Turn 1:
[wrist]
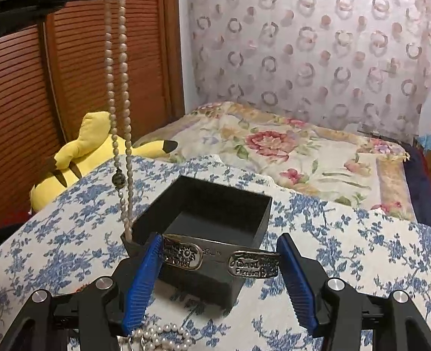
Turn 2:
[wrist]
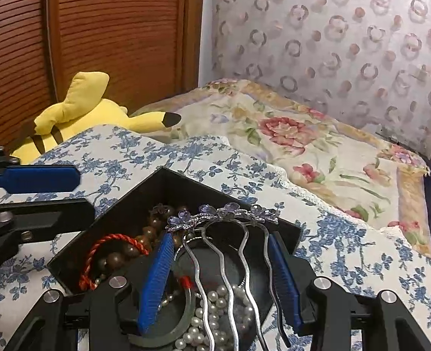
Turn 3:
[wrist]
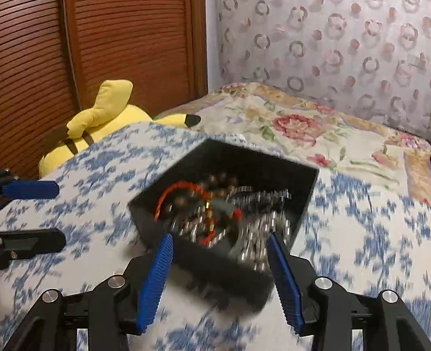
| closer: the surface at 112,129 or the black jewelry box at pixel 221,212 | The black jewelry box at pixel 221,212. |
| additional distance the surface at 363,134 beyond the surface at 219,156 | 72cm. |
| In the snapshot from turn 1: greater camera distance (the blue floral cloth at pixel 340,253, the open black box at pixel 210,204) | The open black box. |
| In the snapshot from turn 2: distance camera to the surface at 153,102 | 115cm. |
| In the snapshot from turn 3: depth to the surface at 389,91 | 142cm. |
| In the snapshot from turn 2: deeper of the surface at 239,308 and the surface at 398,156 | The surface at 398,156. |
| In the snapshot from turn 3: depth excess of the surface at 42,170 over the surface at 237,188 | 25cm. |
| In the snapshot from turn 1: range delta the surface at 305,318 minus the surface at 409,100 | -129cm. |
